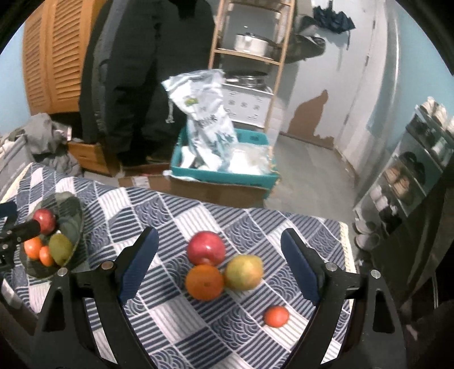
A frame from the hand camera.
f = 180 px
Is the red apple seen at 205,247's width bigger than 10cm? Answer in JSON.
=> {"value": false}
Depth-wise, the small orange seen at 204,283 or the teal bin seen at 265,181: which comes first? Answer in JSON.
=> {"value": "small orange"}
Find the depth of the red apple seen at 205,247. Use cm. A rough figure will do. Answer in JSON.
=> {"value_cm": 28}
How far from the camera would you say the pear seen at 243,273 is? Use cm. A rough figure will do. Answer in JSON.
=> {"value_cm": 26}
